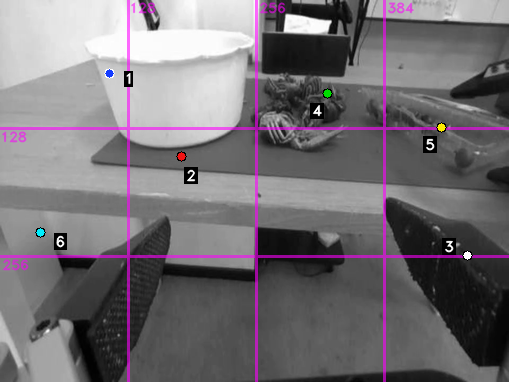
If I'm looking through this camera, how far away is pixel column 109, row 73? It's about 31.8 cm away.
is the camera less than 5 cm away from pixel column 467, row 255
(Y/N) N
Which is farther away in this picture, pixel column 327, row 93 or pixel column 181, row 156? It's pixel column 327, row 93.
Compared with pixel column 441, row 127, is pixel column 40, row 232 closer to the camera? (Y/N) N
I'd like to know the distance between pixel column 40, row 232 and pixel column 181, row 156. Looks like 120.6 cm.
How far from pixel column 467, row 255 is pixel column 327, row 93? ~42.6 cm
